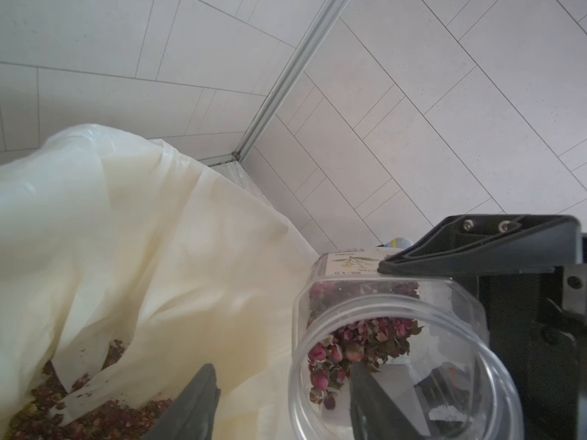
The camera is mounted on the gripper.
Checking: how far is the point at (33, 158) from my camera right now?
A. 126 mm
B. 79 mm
A

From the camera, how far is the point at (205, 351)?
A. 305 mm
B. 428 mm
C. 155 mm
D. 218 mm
A

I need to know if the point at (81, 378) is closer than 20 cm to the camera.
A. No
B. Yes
A

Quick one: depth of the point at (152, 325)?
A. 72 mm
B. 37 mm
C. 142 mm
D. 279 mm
D

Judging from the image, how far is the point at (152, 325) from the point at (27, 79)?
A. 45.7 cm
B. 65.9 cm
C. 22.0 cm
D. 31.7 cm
D

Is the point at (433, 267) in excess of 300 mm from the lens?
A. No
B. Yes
A

